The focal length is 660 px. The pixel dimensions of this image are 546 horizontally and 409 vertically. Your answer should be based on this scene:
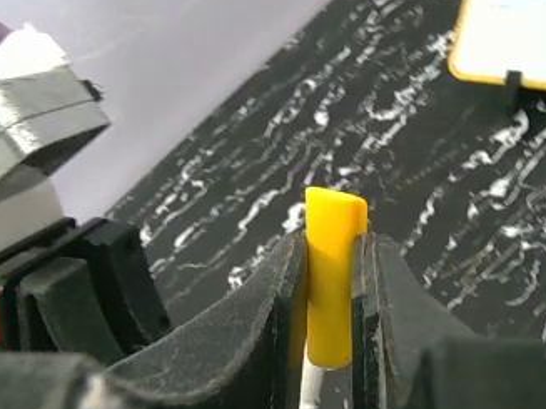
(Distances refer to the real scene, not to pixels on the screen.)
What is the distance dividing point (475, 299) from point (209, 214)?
31.1 centimetres

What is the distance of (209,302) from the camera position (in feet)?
1.92

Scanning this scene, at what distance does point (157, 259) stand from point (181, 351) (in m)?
0.59

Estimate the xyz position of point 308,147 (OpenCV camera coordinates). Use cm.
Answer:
(3.7, -5.8, 67.4)

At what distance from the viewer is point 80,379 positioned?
0.118ft

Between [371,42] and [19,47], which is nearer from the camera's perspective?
[19,47]

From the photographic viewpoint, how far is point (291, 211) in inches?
24.24

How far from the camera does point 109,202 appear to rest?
799mm

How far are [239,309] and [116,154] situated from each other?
2.412 feet

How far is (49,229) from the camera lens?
24.4 centimetres

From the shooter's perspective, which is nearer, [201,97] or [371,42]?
[371,42]

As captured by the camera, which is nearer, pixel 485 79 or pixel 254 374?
pixel 254 374

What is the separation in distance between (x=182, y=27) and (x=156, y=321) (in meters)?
0.61

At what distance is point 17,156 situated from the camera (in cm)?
19.1

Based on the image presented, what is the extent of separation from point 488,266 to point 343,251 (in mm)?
349

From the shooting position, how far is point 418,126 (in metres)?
0.61

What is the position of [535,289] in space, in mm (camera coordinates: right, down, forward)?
(177, 58, 428)

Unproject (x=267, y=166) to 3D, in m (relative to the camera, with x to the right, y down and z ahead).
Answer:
(-0.004, -0.040, 0.684)

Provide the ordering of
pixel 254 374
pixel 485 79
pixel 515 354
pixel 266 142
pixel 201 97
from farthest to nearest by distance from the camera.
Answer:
pixel 201 97
pixel 266 142
pixel 485 79
pixel 254 374
pixel 515 354

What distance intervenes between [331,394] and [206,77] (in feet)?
1.63

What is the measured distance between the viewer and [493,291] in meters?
0.45

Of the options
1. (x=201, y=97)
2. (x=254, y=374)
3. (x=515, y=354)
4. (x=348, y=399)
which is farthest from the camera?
(x=201, y=97)

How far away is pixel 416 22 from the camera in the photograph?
74.3 cm
